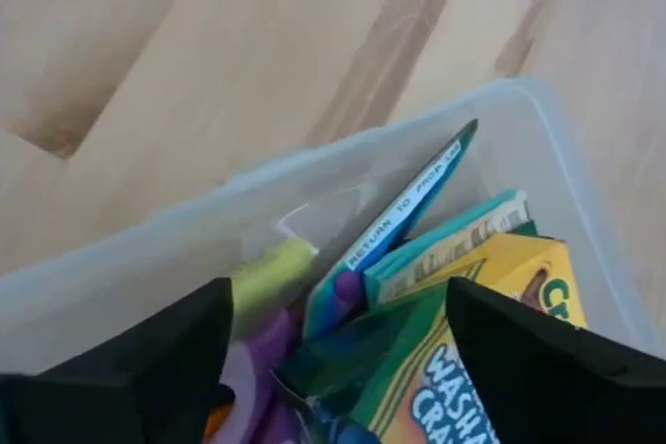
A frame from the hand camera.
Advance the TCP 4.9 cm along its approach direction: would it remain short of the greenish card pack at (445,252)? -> no
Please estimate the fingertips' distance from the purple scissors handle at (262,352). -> About 0.032 m straight-line.
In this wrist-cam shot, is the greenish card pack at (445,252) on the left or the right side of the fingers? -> Right, as far as I can tell.
